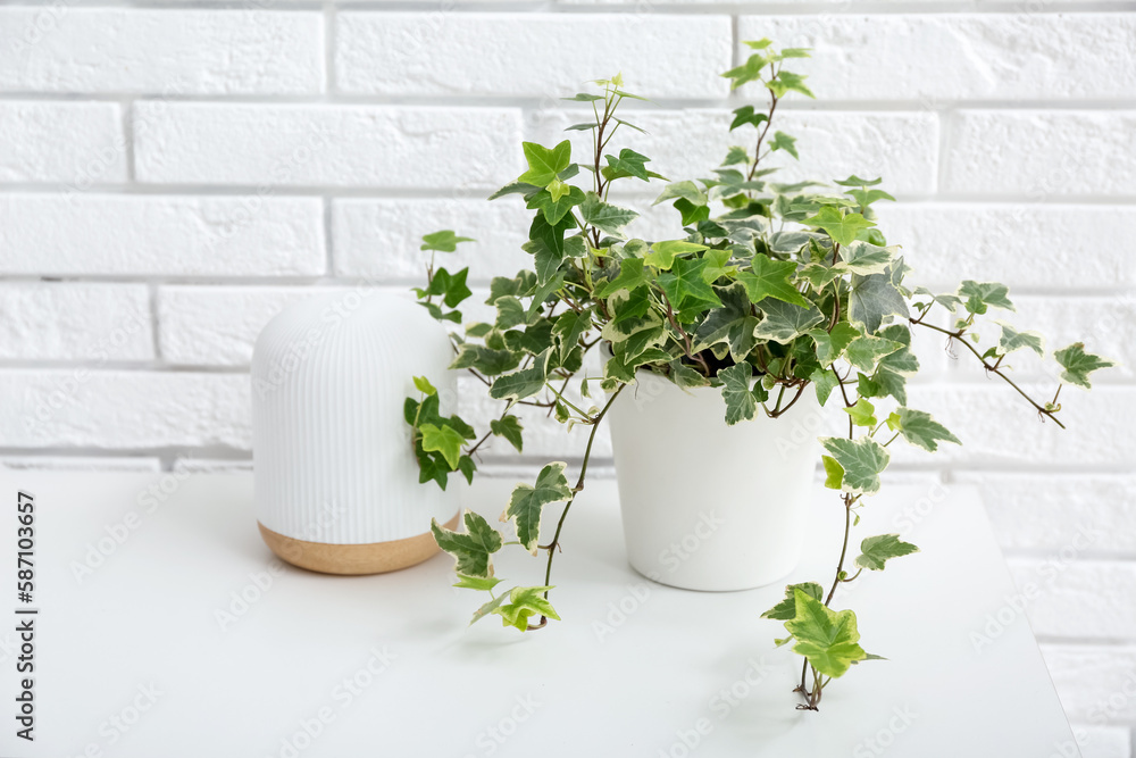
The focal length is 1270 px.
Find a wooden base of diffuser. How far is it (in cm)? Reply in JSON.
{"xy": [352, 552], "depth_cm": 77.5}
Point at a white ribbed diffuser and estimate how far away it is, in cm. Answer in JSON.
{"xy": [345, 433], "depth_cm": 75.8}
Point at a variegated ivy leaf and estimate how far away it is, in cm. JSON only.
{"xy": [536, 502], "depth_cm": 70.6}
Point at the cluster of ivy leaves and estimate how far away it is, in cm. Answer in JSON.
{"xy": [702, 330], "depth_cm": 68.6}
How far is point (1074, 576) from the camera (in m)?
0.996
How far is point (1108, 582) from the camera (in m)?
0.994
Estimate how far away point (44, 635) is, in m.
0.723
